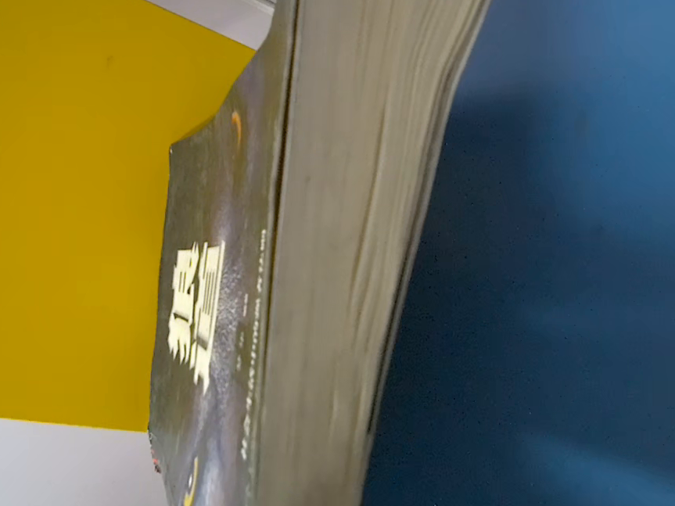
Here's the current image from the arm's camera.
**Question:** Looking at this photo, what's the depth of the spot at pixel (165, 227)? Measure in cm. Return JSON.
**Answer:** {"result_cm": 25.7}

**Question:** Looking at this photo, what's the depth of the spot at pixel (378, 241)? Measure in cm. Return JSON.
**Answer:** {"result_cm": 7.4}

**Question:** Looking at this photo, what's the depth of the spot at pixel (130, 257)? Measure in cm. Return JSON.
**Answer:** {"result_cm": 25.1}

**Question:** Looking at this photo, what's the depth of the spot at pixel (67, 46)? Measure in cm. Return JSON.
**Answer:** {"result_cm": 23.7}

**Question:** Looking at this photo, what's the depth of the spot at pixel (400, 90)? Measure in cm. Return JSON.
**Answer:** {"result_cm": 7.3}

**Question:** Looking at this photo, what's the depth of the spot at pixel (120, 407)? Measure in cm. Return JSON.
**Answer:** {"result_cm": 24.7}

